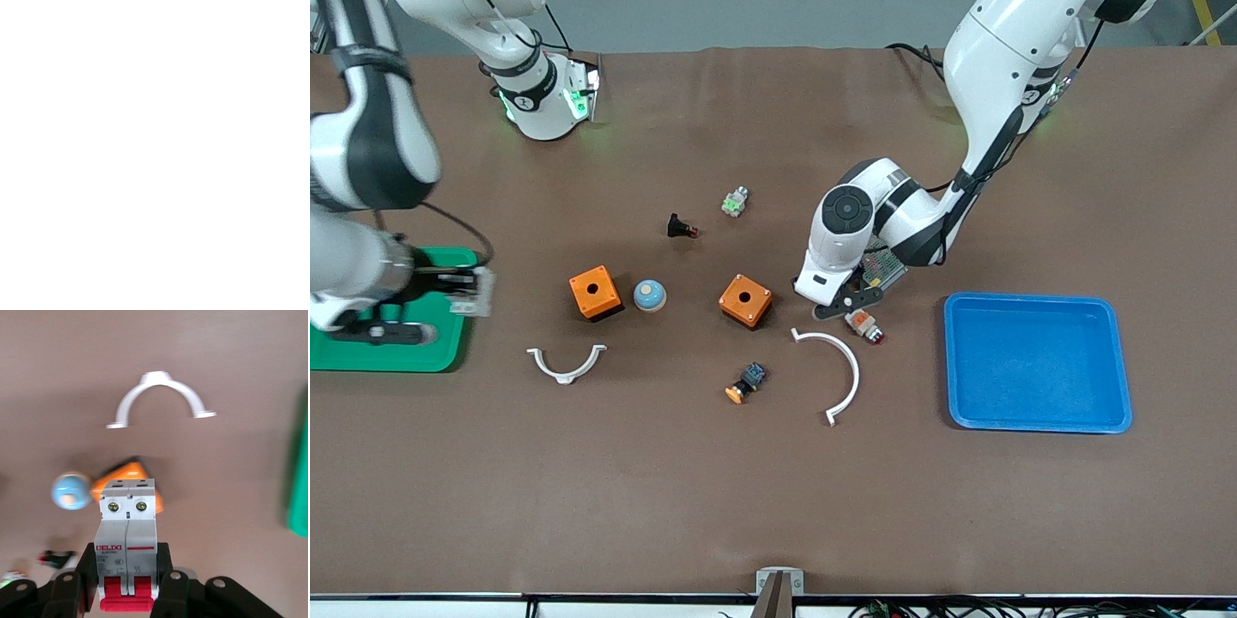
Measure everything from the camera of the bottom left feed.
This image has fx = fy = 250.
[request] How far apart, point to point, are pixel (6, 334) and the breaker at (128, 534)?
[reply] roughly 355 mm
[request] How far apart, point to point, are pixel (129, 593) and pixel (274, 493)?
[reply] roughly 363 mm
[request] How far apart, point to point, are pixel (114, 595) and pixel (192, 367)?
[reply] roughly 312 mm
[request] How far apart, point to point, are pixel (298, 447) and pixel (178, 549)?
[reply] roughly 275 mm
[request] What is the distance between the camera and pixel (129, 593)?
[reply] roughly 143 mm
[request] What's the depth to the breaker at (128, 534)?
[reply] roughly 145 mm
